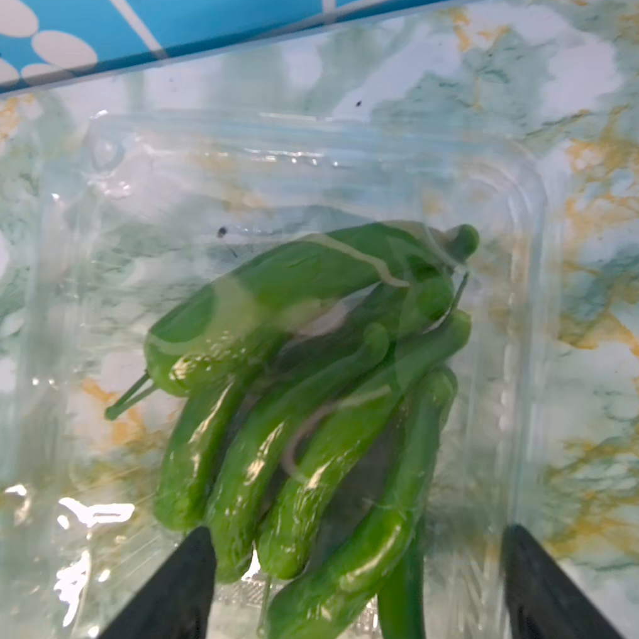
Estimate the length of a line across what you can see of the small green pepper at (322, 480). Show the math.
Actual span ≈ 8.1 cm
Edges: (261, 565), (431, 331)
Apparent span = √((431 − 261)² + (565 − 331)²) = 289 px
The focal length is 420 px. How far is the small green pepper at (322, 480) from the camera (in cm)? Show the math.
Distance = focal length × actual span / apparent span = 420 × 8.1 / 289 = 11.8 cm
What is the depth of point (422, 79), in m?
0.162
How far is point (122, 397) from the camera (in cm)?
16.8
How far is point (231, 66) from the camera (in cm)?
17.3
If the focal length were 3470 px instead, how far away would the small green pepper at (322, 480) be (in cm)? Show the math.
Distance = focal length × actual span / apparent span = 3470 × 8.1 / 289 = 97.3 cm
